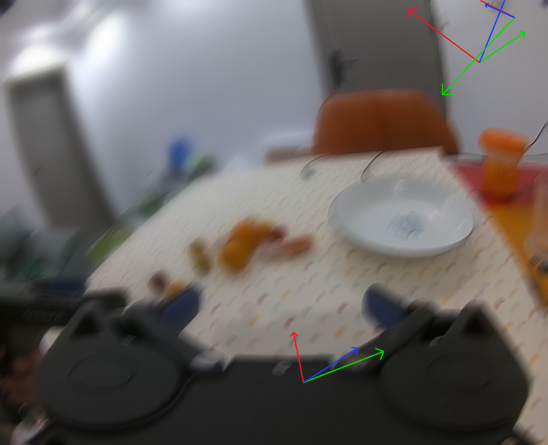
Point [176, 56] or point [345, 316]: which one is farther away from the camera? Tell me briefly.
Point [176, 56] is more distant.
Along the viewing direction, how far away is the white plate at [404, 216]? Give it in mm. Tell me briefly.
That's 356 millimeters.
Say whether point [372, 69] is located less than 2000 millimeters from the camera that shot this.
Yes.
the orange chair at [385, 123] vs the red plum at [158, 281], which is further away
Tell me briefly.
the orange chair
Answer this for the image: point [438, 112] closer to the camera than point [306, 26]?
Yes.
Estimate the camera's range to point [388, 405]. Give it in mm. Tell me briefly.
The camera is 39 millimeters from point [388, 405].
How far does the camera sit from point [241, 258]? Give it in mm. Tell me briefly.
I'd estimate 329 millimeters.
